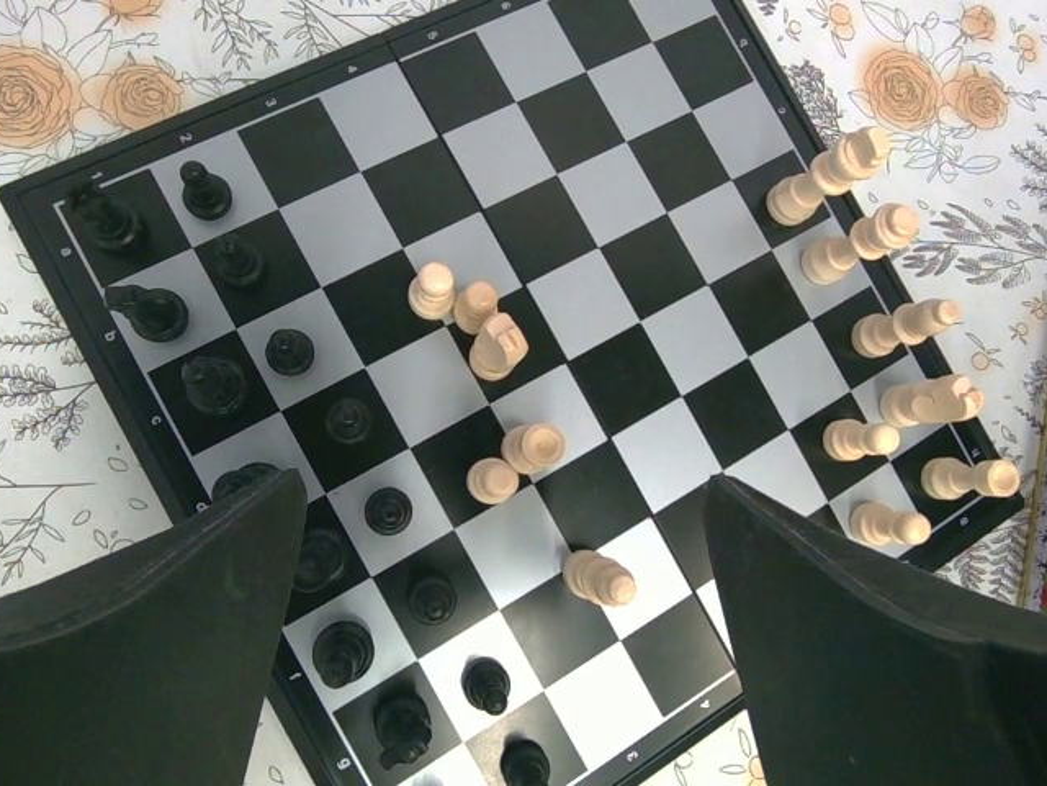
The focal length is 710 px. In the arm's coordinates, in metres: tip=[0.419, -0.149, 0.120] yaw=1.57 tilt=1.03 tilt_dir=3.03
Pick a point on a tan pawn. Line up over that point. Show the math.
Tan pawn: pixel (535, 442)
Where the gripper would land: (458, 494)
Gap right in the image ≈ 0.021 m
Gap up in the image ≈ 0.015 m
Image right, in the arm's axes = (cos(yaw), sin(yaw)) = (cos(1.57), sin(1.57)) = (0.001, 1.000)
Image up, in the arm's axes = (-sin(yaw), cos(yaw)) = (-1.000, 0.001)
Move = gap right × image right + gap up × image up = 0.021 × (0.001, 1.000) + 0.015 × (-1.000, 0.001) = (-0.015, 0.021) m
New position = tip + move = (0.419, -0.149) + (-0.015, 0.021) = (0.404, -0.128) m
Distance to move = √((-0.015)² + 0.021²) = 0.026 m
Lined up before the move (within 0.02 m)? 0.026 ≥ 0.02, so no
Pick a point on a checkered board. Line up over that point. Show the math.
Checkered board: pixel (540, 143)
Where the gripper would land: (458, 494)
Gap right in the image ≈ 0.029 m
Gap up in the image ≈ 0.130 m
Image right, in the arm's axes = (cos(yaw), sin(yaw)) = (cos(1.57), sin(1.57)) = (0.001, 1.000)
Image up, in the arm's axes = (-sin(yaw), cos(yaw)) = (-1.000, 0.001)
Move = gap right × image right + gap up × image up = 0.029 × (0.001, 1.000) + 0.130 × (-1.000, 0.001) = (-0.130, 0.029) m
New position = tip + move = (0.419, -0.149) + (-0.130, 0.029) = (0.289, -0.120) m
Distance to move = √((-0.130)² + 0.029²) = 0.133 m
Lined up before the move (within 0.02 m)? 0.133 ≥ 0.02, so no
